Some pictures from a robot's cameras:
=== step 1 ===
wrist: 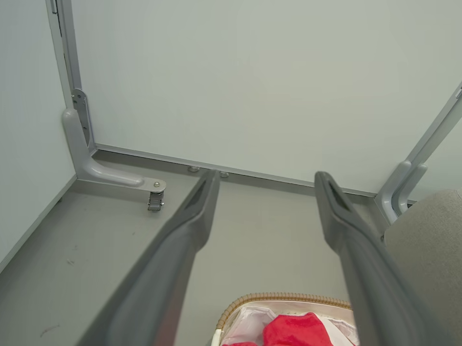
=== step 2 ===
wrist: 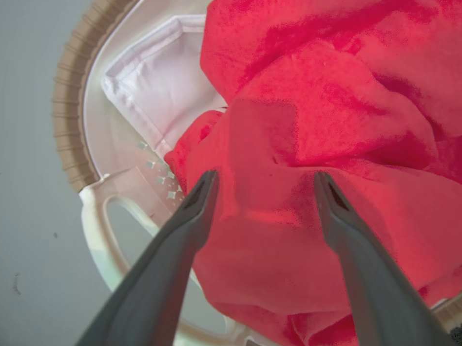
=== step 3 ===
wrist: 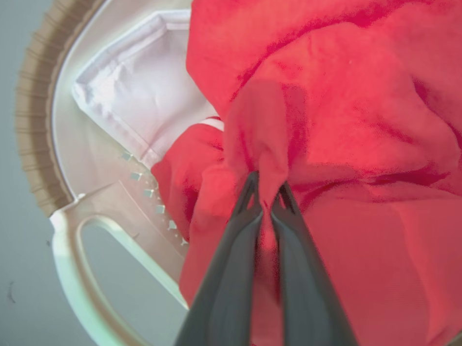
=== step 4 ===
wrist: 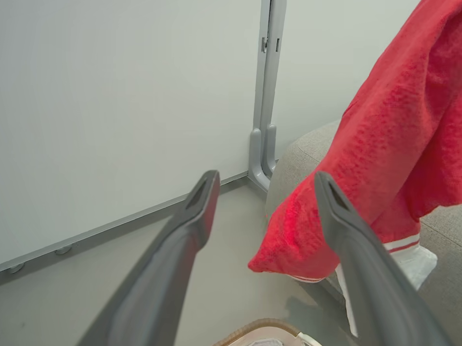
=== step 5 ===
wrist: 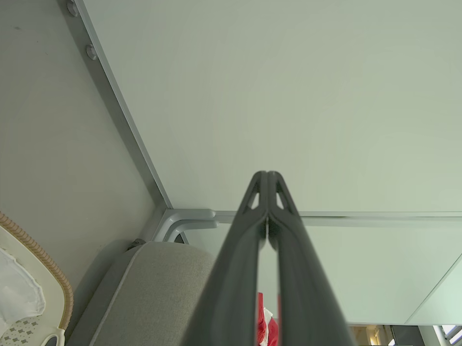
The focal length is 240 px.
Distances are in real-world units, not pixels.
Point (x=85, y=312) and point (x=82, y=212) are 10.1 inches apart.
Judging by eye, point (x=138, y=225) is 34.2 inches from the camera.
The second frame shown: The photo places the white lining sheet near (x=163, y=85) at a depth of 6.9 inches.
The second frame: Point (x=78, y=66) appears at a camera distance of 5.5 inches.
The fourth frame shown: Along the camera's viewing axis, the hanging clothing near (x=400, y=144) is 6.3 inches out.
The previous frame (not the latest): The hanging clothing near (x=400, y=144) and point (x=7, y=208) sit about 27.6 inches from each other.
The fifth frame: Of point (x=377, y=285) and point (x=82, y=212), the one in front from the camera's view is point (x=82, y=212).
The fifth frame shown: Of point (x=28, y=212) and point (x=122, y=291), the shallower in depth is point (x=28, y=212).
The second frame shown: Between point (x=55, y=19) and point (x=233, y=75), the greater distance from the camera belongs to point (x=55, y=19).
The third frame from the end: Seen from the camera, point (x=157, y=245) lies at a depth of 5.6 inches.
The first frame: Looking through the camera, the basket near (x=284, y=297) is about 16.3 inches away.
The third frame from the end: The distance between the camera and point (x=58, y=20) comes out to 4.6 inches.
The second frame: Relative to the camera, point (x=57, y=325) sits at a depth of 14.2 inches.
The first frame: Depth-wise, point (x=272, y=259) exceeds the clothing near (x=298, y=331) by 10.4 inches.
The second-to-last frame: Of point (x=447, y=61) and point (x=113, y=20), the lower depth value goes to point (x=447, y=61).
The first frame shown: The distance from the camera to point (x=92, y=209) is 27.1 inches.
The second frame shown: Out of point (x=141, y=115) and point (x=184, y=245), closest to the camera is point (x=184, y=245).
